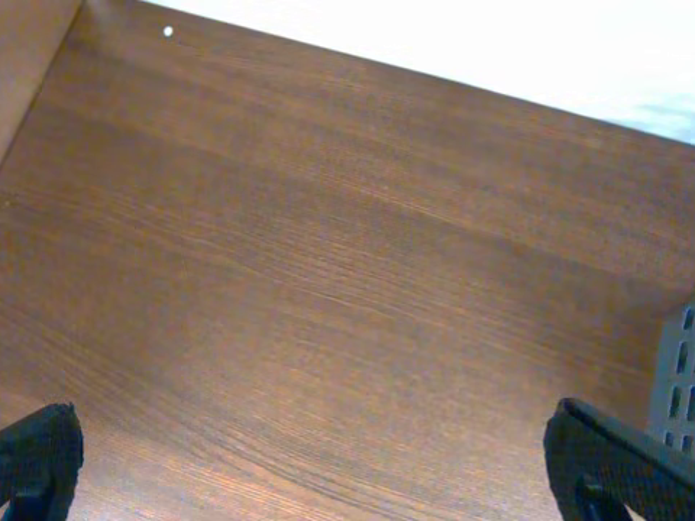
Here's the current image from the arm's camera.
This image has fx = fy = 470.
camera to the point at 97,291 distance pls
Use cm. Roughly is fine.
43 cm

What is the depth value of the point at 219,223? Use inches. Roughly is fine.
18 in

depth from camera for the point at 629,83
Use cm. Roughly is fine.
43 cm

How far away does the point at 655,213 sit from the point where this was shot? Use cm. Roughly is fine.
46 cm

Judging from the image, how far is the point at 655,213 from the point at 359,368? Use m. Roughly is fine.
0.32 m

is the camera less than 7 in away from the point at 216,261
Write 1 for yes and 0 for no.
0

